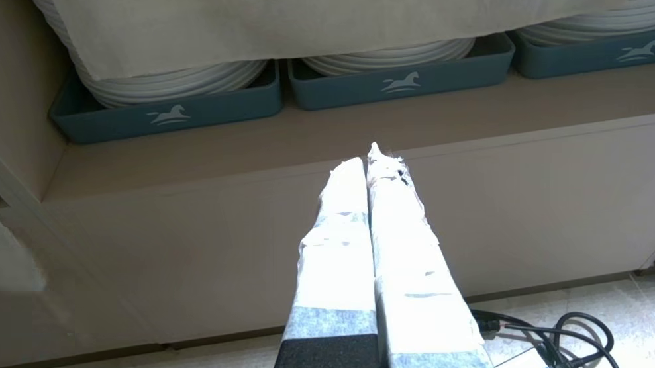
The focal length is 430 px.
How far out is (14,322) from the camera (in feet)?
1.975

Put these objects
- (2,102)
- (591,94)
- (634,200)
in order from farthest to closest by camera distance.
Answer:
1. (634,200)
2. (591,94)
3. (2,102)

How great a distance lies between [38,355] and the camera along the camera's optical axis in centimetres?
69.6

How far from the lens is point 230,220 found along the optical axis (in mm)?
485

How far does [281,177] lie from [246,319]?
0.322m

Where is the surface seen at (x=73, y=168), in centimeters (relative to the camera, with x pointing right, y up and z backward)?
(-28.3, 1.7, -47.9)

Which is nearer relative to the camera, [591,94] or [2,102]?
[2,102]

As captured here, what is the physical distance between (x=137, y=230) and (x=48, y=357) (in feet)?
1.345

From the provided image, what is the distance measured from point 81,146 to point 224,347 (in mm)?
407

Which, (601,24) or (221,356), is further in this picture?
(221,356)

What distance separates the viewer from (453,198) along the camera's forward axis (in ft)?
1.638

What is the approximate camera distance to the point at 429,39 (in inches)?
18.53

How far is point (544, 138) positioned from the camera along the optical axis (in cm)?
44.4

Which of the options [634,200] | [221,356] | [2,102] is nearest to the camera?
[2,102]

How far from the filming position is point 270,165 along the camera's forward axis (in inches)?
17.43

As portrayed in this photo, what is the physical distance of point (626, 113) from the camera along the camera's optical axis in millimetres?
443

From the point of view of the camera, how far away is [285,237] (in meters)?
0.516

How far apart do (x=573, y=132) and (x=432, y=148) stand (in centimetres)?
15.0

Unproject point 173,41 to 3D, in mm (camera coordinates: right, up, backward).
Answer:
(-150, 139, -422)

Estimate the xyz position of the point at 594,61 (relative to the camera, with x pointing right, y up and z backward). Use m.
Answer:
(0.315, 0.145, -0.503)

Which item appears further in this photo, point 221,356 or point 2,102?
point 221,356

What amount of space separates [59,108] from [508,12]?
0.514 metres

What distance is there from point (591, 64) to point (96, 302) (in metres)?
0.702
